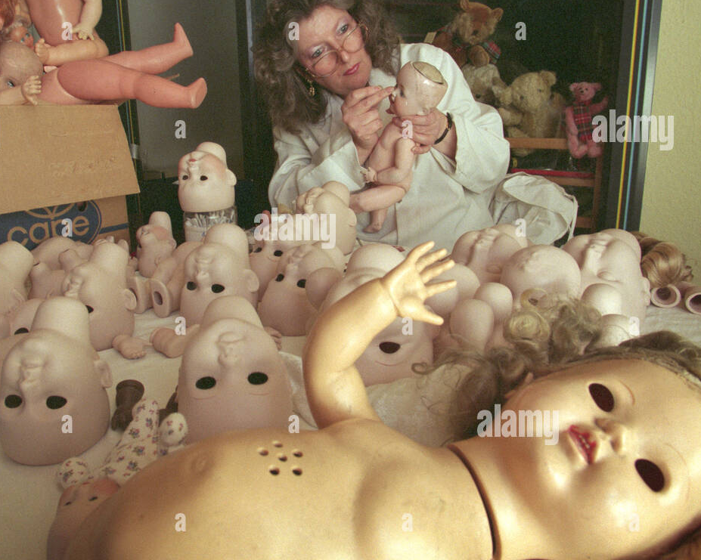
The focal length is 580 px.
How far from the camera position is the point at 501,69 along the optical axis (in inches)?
89.1

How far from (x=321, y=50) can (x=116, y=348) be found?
1122 mm

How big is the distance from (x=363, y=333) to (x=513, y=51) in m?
1.92

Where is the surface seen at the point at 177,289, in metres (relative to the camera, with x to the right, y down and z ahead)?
(-0.41, 0.02, 1.32)

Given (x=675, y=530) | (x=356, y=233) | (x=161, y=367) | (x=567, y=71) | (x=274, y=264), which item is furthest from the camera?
(x=567, y=71)

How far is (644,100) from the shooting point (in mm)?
1782

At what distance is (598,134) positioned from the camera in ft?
6.18

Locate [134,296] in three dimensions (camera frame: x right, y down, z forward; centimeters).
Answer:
(-50, 4, 129)

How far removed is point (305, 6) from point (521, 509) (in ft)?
5.26

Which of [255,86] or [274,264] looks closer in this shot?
[274,264]

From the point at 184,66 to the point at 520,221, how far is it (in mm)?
2009

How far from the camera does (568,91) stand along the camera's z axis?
6.89 ft

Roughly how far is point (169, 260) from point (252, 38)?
1294mm

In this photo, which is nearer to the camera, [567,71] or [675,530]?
[675,530]

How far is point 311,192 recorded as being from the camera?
1.44 metres

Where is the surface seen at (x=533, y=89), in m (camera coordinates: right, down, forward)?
(0.65, -0.68, 2.11)

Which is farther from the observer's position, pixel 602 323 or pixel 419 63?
pixel 419 63

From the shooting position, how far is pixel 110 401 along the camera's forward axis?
999 mm

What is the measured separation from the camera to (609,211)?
1898 mm

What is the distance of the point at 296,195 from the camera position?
198cm

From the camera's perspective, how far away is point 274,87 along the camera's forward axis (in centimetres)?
199

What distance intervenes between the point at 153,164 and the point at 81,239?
1.28 meters

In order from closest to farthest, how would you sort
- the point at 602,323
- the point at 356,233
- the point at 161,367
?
the point at 602,323, the point at 161,367, the point at 356,233
